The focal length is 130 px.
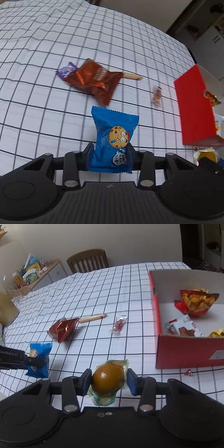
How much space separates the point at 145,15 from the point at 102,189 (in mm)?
1347

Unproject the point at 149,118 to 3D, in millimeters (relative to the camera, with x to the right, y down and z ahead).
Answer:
(85, 15, 281)

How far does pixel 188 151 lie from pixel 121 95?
0.753 feet

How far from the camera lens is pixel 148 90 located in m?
0.312

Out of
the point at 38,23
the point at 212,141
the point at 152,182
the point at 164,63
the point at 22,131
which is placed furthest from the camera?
the point at 164,63

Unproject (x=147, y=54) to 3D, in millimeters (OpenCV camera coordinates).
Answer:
(116, -186, 377)

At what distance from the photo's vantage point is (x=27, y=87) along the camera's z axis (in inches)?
8.20

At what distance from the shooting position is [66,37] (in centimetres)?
28.9

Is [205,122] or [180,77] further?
[180,77]

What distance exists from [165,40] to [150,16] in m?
0.769

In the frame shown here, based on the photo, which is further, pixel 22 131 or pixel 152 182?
pixel 22 131

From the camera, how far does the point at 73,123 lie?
0.218 m

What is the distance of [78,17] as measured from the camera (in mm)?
341

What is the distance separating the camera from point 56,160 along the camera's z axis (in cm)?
9.1

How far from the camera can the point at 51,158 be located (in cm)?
8.5

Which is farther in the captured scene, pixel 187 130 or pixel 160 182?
pixel 187 130

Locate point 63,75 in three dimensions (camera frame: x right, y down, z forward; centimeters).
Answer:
(-9.7, -7.4, 23.8)

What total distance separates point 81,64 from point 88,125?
14.0 centimetres

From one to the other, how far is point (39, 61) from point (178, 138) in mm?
380

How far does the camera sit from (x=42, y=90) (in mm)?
218

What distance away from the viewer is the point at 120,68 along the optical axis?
1.006 feet

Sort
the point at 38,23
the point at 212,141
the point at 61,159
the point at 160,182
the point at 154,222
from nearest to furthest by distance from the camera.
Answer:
the point at 154,222 < the point at 61,159 < the point at 160,182 < the point at 212,141 < the point at 38,23

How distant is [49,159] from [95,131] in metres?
0.144
